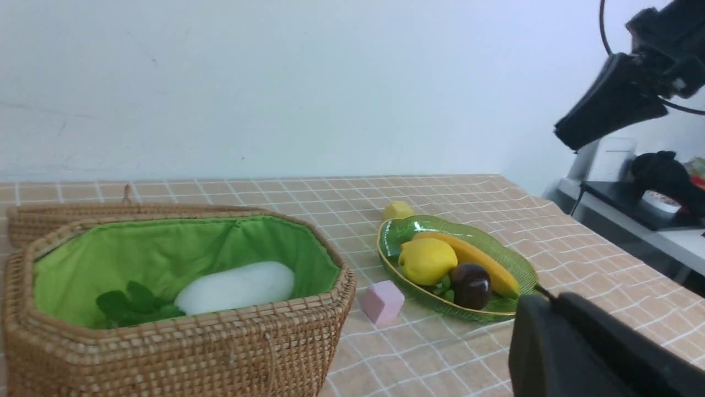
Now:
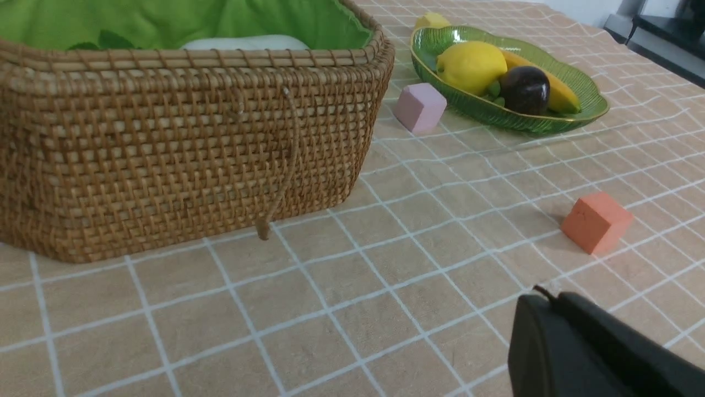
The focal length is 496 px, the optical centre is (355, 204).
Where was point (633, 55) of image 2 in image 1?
[576, 226]
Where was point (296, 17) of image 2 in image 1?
[280, 243]
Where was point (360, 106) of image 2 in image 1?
[326, 335]
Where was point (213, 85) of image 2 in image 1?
[213, 340]
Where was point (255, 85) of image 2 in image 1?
[244, 334]
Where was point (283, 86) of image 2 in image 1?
[265, 332]
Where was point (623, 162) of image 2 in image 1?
hidden
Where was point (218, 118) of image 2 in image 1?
[213, 362]
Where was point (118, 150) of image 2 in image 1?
[135, 395]
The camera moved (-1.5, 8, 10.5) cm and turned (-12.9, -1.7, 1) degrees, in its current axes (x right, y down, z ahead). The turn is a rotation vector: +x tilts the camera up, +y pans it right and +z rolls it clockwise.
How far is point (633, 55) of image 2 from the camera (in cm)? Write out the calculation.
In image 1: (576, 226)
Lens distortion: small
Without the rotation = (576, 226) rotated by (12.9, 1.7, -1) degrees = (597, 109)
Disparity in y = 109 − 55 = 54 px
Pixels from centre = 109 − 204 = -95 px
Depth = (focal length × move down − pixels from centre × move ahead) ÷ disparity = (496 × 8 − (-95) × 10.5) ÷ 54 = (3968 − (-997.5)) ÷ 54 = 4965.5 ÷ 54 = 92.0 cm
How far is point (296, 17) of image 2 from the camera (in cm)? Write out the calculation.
In image 1: (280, 243)
Lens distortion: small
Without the rotation = (280, 243) rotated by (12.9, 1.7, -1) degrees = (294, 132)
Disparity in y = 132 − 17 = 115 px
Pixels from centre = 132 − 204 = -72 px
Depth = (focal length × move down − pixels from centre × move ahead) ÷ disparity = (496 × 8 − (-72) × 10.5) ÷ 115 = (3968 − (-756)) ÷ 115 = 4724 ÷ 115 = 41.1 cm
